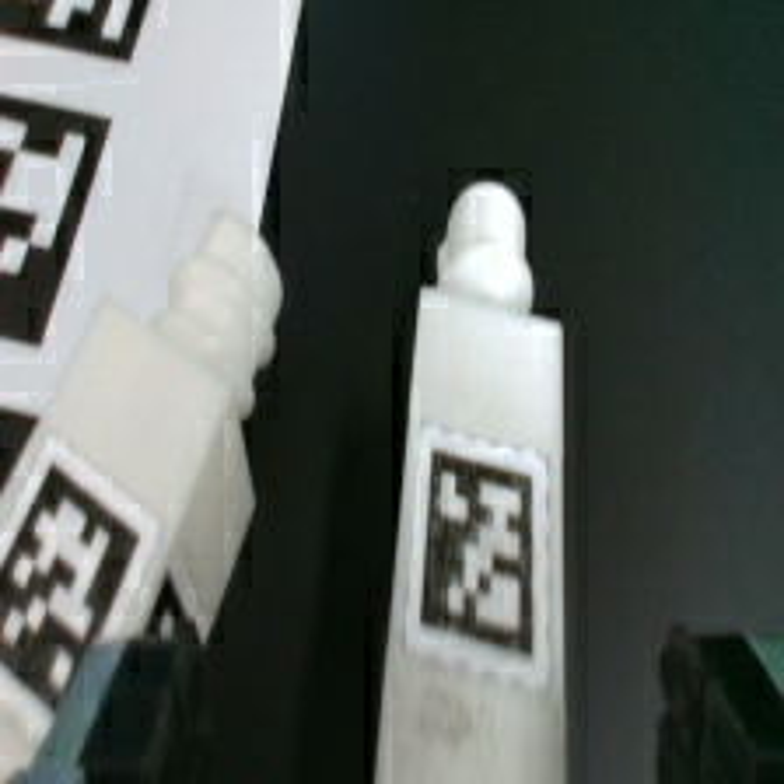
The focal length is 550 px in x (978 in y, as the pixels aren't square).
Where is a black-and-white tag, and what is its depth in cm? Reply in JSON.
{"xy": [477, 596], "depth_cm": 9.7}
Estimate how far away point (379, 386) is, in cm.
14.9
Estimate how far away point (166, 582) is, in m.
0.100
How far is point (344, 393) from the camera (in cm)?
14.8
